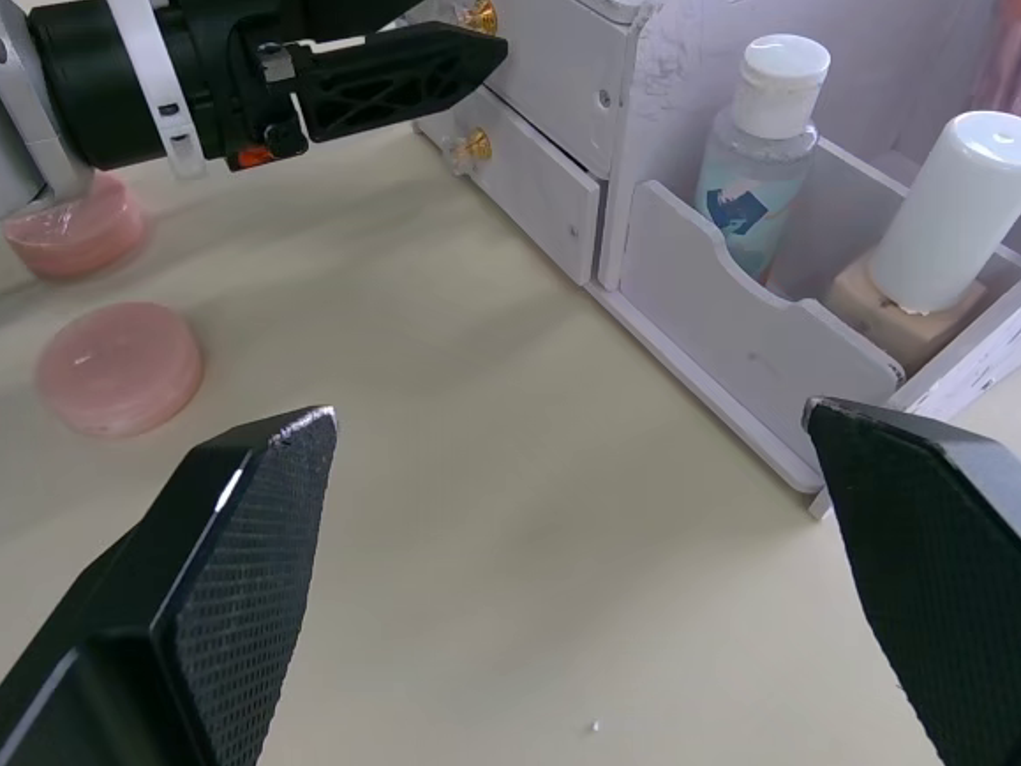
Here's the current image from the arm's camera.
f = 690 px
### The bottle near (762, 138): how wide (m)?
0.030 m

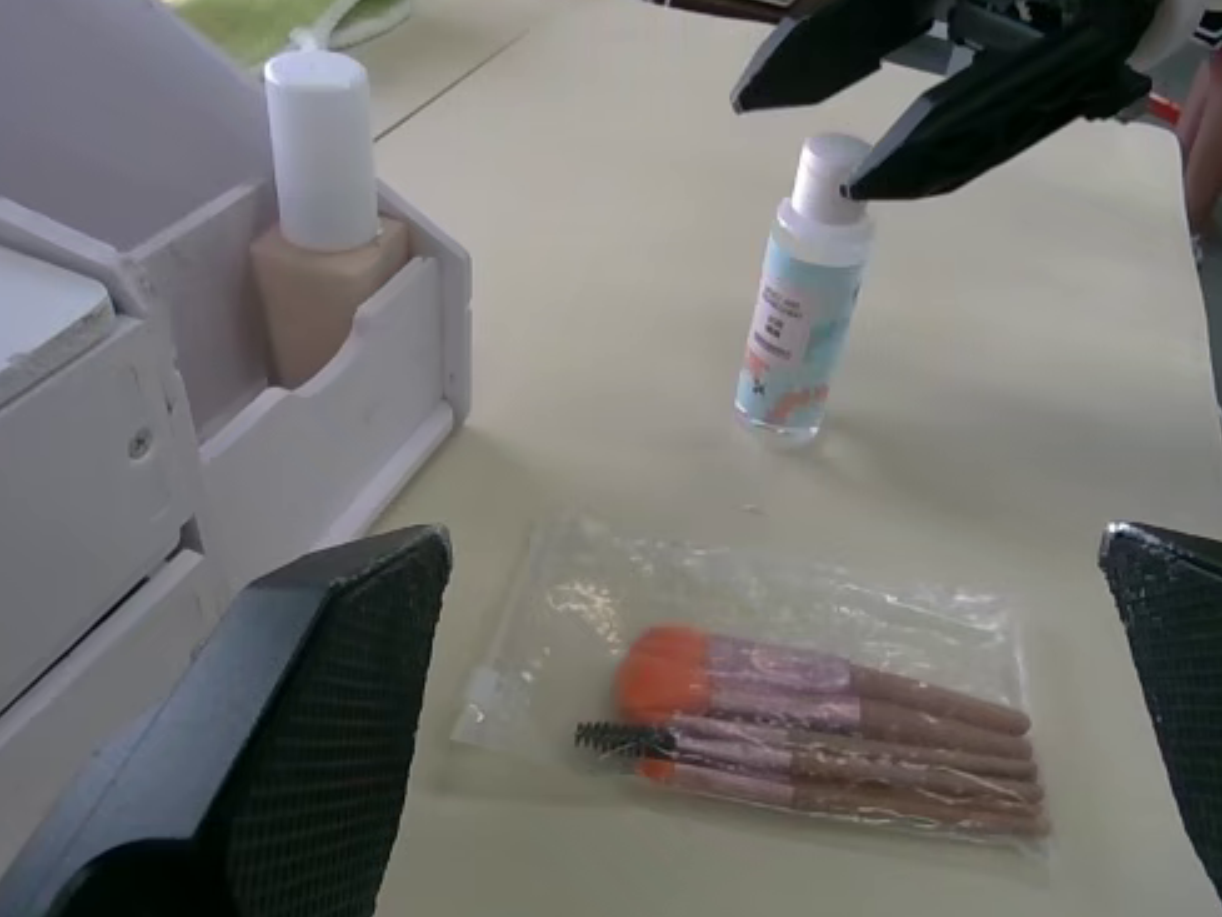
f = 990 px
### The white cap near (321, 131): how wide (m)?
0.023 m

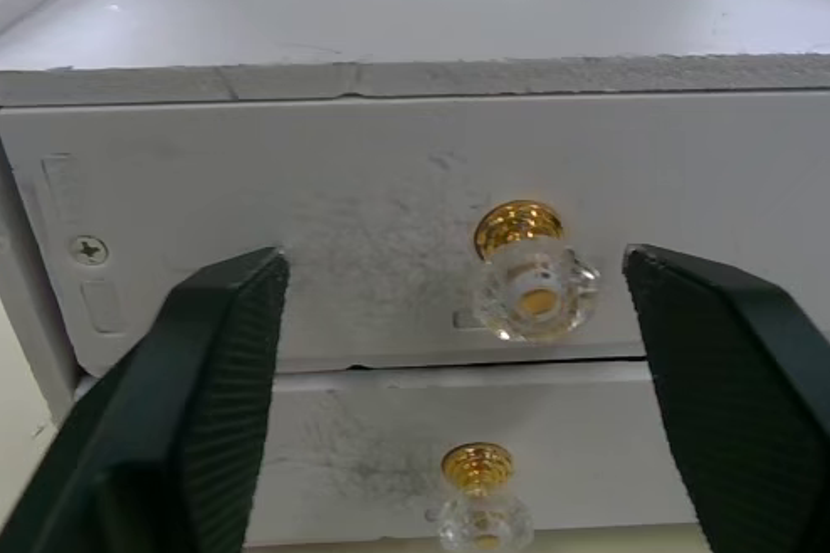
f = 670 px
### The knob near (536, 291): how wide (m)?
0.018 m

